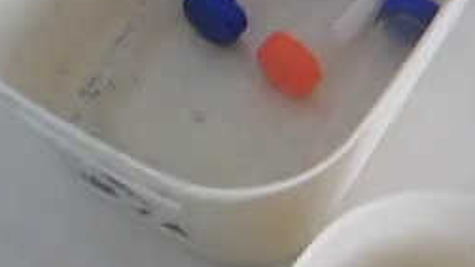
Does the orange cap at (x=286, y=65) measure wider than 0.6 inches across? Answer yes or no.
Yes
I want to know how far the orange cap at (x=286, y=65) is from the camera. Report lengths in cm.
Roughly 47.6 centimeters
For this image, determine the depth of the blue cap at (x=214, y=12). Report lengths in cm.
Roughly 48.4 centimeters
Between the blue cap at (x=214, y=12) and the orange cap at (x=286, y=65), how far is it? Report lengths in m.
Roughly 0.048 meters
